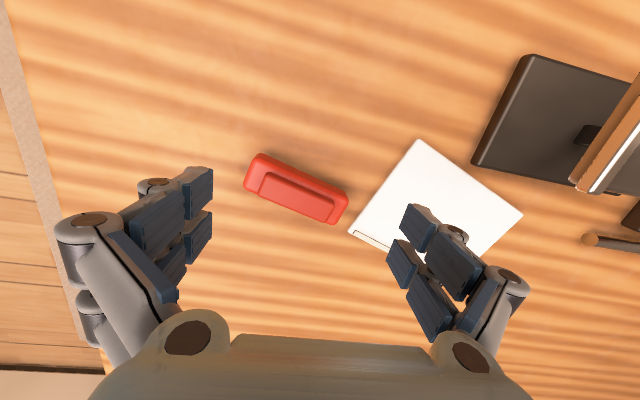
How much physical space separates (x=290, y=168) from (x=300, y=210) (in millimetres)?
54

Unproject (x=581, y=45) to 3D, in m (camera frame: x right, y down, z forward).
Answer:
(0.299, -0.176, 0.260)

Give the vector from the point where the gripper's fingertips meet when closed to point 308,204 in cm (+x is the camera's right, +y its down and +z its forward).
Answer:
(-0.7, -0.8, 11.6)

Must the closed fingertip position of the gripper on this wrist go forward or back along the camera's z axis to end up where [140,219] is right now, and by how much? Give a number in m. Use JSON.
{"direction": "back", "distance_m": 0.073}

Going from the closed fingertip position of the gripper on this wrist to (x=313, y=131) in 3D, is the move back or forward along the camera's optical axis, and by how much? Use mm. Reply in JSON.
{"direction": "forward", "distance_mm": 132}

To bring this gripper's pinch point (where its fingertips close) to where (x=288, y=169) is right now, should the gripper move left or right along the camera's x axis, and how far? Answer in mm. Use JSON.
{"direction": "left", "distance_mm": 31}

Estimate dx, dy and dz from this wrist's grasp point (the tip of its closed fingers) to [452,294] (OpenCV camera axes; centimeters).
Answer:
(6.6, 2.9, -4.7)

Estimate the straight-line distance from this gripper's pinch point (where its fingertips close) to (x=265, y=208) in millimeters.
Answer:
185

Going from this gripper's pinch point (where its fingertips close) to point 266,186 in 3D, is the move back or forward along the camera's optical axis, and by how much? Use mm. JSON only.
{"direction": "forward", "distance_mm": 104}

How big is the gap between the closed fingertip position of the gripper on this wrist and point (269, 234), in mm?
205

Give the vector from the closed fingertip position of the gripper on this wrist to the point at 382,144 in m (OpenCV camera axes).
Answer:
(0.087, -0.084, 0.144)

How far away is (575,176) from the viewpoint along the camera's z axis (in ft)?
0.53

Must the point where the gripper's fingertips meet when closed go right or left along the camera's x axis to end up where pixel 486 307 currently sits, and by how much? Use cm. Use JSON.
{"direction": "right", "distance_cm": 5.9}

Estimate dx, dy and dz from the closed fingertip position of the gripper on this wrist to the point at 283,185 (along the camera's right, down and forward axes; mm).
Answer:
(-34, -29, 105)

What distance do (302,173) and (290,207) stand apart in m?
0.05

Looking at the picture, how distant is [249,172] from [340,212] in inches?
4.75

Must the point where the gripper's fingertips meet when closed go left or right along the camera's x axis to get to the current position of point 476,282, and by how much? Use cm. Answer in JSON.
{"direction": "right", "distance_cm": 7.5}

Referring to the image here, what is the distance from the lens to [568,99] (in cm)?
26.7

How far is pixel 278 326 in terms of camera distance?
420 mm

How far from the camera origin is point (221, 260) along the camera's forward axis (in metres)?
0.35
